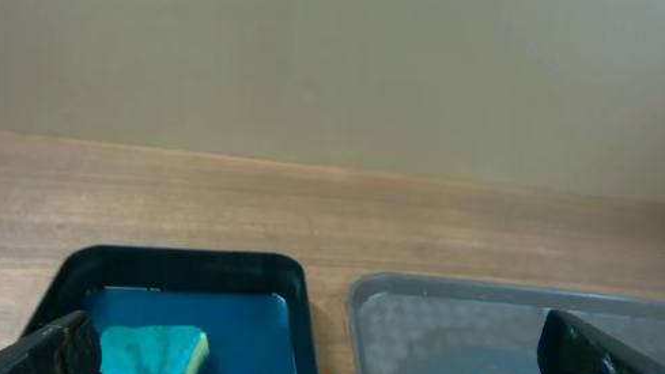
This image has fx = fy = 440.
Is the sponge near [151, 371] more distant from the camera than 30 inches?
No
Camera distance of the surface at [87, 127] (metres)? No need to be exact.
Approx. 0.58 metres
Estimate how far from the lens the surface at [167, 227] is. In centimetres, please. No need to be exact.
Approx. 45 centimetres
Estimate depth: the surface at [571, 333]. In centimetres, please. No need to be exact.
Approx. 9 centimetres
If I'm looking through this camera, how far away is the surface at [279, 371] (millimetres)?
Approx. 322 millimetres
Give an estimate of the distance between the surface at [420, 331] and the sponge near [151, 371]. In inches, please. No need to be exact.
Approx. 9 inches
